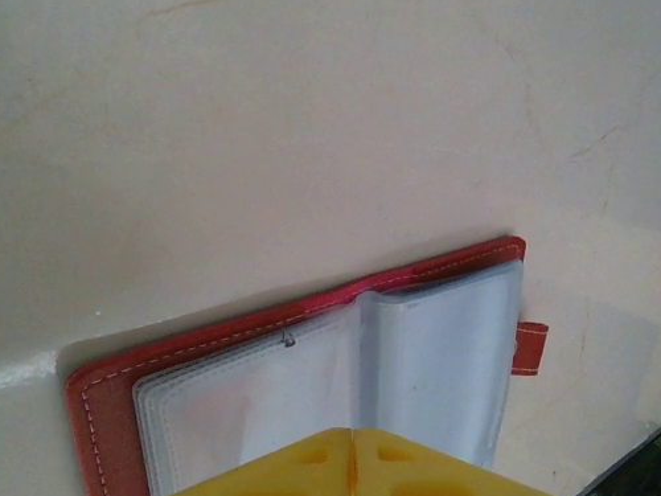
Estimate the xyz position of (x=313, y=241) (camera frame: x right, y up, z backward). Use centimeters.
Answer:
(-0.4, 0.2, -14.1)

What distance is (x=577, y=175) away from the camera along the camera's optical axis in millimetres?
212

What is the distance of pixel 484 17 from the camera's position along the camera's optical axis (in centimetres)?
15.5

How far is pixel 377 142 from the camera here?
0.144 meters

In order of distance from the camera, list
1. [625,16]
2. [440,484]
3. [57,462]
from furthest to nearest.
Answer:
[625,16] → [57,462] → [440,484]

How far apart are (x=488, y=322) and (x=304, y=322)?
0.230ft

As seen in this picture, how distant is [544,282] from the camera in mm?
221

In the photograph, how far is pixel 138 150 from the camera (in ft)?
0.352

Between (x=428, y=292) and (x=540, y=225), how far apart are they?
0.078 meters

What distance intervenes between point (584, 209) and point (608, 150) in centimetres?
2.7

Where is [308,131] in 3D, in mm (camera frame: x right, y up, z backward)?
(-5, 29, -130)

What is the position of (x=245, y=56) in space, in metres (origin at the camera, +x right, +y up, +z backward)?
(-0.019, 0.042, -0.115)

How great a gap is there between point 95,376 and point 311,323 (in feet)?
0.178

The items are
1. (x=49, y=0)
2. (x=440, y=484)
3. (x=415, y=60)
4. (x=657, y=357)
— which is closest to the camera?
(x=440, y=484)

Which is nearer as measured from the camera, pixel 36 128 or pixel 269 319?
pixel 36 128

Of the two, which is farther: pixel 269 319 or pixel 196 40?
pixel 269 319

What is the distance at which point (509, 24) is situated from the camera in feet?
0.534

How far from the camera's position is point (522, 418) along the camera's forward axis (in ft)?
0.810

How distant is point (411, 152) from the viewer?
15.3cm

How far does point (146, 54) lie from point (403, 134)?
0.073 m

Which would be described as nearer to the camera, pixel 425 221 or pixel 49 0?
pixel 49 0

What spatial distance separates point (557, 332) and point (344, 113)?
167 millimetres

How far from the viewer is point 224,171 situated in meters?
0.120
